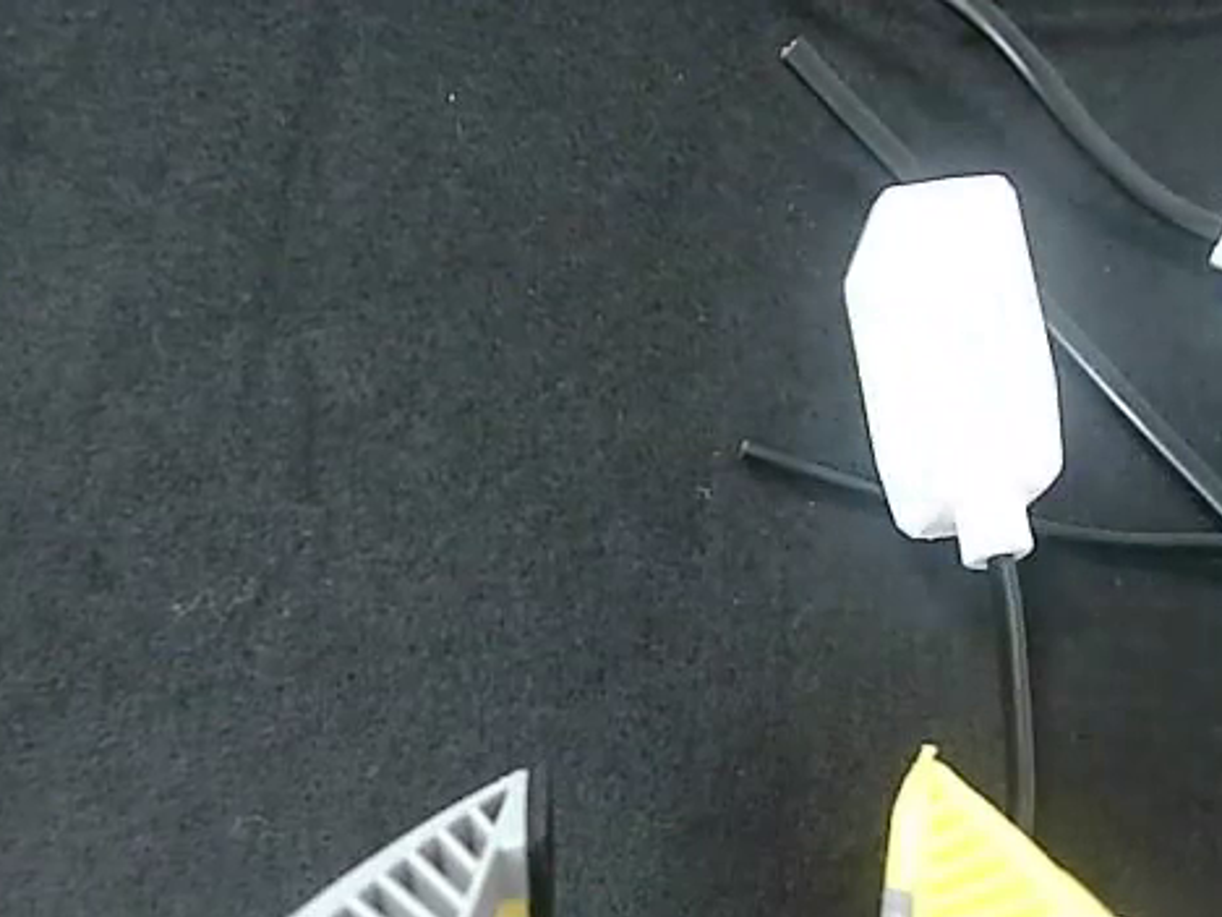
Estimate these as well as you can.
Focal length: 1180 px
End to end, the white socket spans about 5.8cm.
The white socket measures 2.7cm across.
